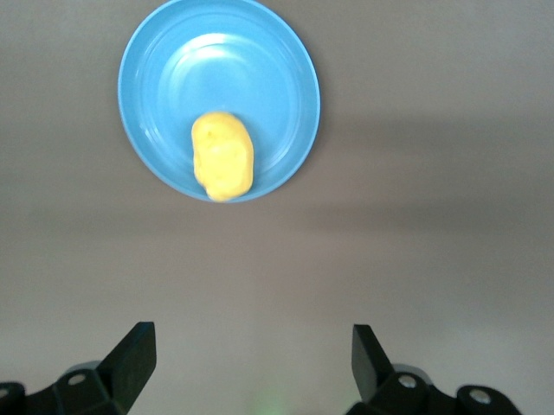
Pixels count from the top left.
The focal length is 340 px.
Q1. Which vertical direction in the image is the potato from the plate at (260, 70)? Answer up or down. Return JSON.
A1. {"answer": "down"}

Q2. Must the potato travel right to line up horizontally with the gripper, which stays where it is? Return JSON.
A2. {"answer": true}

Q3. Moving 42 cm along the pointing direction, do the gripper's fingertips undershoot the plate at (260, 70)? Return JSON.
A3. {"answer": false}

